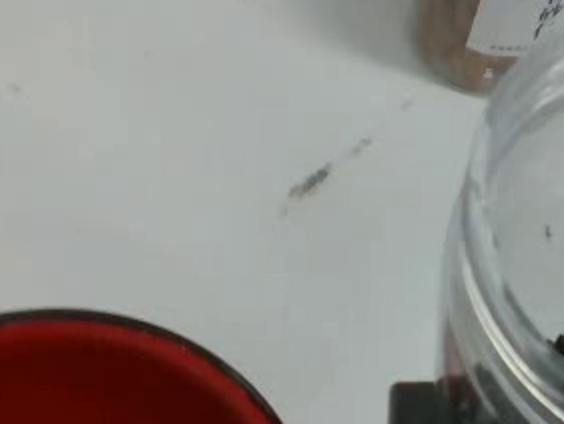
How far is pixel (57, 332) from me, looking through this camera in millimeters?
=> about 374 millimeters
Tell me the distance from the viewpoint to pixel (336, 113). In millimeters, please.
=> about 481 millimeters
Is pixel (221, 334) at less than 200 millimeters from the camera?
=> no
